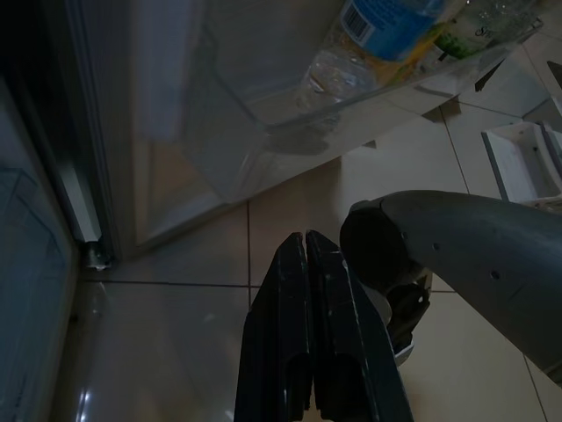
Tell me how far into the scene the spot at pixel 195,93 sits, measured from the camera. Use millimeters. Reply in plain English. The camera is separated from the spot at pixel 195,93 by 246 millimeters.
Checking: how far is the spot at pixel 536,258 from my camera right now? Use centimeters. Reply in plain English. The estimated depth of the spot at pixel 536,258 from the camera is 20.7 centimeters.
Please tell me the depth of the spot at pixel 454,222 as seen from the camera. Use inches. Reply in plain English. Seen from the camera, the spot at pixel 454,222 lies at a depth of 10.1 inches.
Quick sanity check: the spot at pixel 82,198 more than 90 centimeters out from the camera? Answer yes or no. no
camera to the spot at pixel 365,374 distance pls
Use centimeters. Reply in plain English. The z-distance from the camera to the spot at pixel 365,374 is 6.2 centimeters.
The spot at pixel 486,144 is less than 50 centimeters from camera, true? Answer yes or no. no
